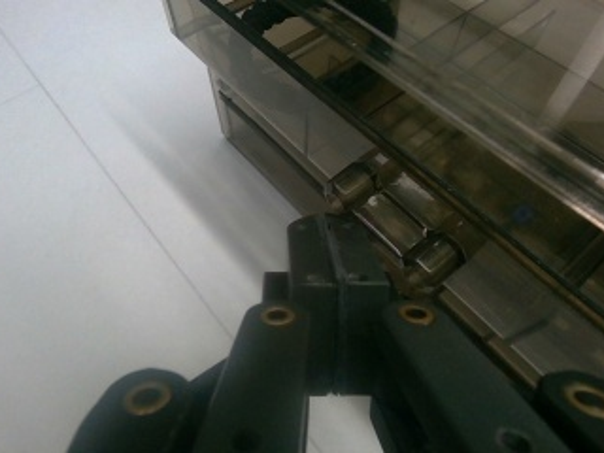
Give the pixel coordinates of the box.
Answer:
[450,123]

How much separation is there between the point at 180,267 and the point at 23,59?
0.184 metres

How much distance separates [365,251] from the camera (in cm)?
9.3

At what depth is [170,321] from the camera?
17.1cm

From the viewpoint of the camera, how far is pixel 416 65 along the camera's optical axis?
3.93 inches

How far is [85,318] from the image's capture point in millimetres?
171

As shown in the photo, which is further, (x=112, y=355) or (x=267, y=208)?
(x=267, y=208)

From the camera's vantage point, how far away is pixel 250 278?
0.590 ft

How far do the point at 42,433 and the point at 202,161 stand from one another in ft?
0.446

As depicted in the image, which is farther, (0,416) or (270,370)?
(0,416)

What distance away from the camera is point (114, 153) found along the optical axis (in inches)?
8.39

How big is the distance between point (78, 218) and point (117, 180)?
27 mm

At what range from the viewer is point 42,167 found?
0.209 meters

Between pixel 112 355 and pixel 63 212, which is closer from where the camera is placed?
pixel 112 355

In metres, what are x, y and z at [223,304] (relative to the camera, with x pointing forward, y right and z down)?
(0.174, -0.034, 0.034)

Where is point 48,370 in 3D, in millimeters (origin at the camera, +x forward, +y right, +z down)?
(161, -103, 59)

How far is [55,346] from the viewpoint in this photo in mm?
165

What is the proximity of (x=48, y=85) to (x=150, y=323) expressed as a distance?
0.167 m
